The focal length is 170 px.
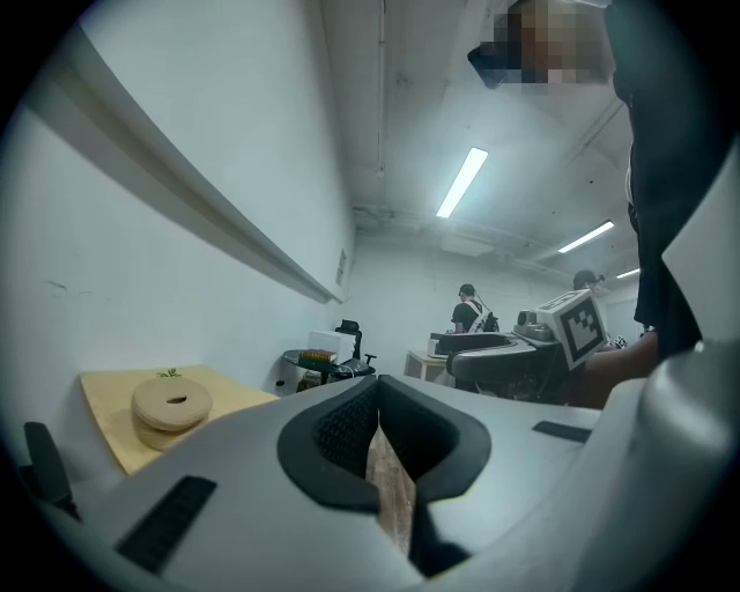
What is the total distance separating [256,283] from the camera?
1.060 metres

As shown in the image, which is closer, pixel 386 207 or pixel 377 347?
pixel 386 207

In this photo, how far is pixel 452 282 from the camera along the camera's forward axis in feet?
11.466

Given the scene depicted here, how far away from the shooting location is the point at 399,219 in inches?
119.73

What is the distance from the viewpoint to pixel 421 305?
340.7 cm

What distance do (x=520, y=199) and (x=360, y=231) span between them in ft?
9.978

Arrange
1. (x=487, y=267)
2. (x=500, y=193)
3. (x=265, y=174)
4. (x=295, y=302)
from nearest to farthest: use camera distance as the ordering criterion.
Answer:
(x=265, y=174), (x=295, y=302), (x=500, y=193), (x=487, y=267)

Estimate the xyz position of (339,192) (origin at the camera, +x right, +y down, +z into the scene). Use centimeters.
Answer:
(-42.6, -130.2, 204.5)

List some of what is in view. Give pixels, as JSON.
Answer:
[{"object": "box", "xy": [171, 405]}]

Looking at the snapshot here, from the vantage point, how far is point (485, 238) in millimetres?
3095

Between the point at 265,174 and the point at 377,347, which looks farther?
the point at 377,347

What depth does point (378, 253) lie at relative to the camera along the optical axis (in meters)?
3.592

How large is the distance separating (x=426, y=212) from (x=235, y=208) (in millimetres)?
2849

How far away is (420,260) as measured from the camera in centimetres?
357.0

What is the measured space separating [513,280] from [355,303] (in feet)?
12.329

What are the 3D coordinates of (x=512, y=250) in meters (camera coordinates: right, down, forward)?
(3.120, -0.965, 3.223)

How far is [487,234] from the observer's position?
2984mm

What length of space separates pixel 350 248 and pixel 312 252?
1758 mm
